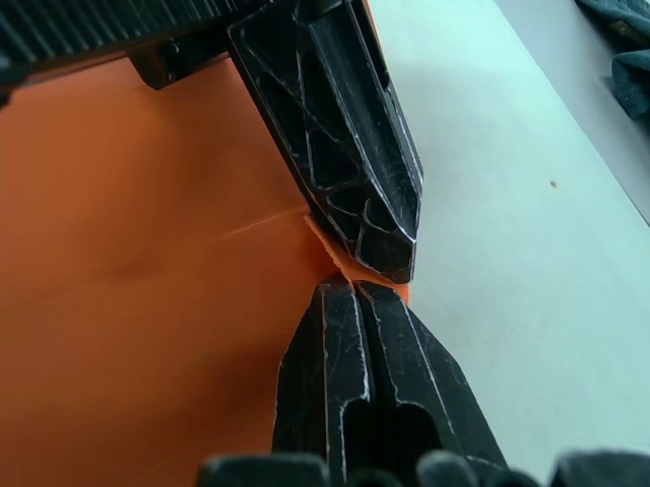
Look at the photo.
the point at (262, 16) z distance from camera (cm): 7.7
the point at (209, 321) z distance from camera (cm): 9.7
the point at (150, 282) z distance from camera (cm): 9.9
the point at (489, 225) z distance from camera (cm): 16.5
